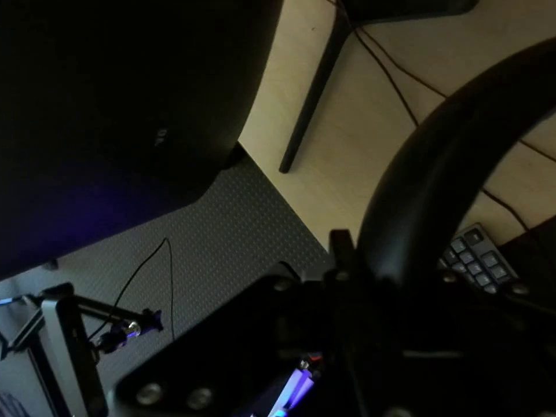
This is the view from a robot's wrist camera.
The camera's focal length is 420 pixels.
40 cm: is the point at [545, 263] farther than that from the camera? Yes.
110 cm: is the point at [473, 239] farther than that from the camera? No.
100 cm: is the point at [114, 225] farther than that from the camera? No.
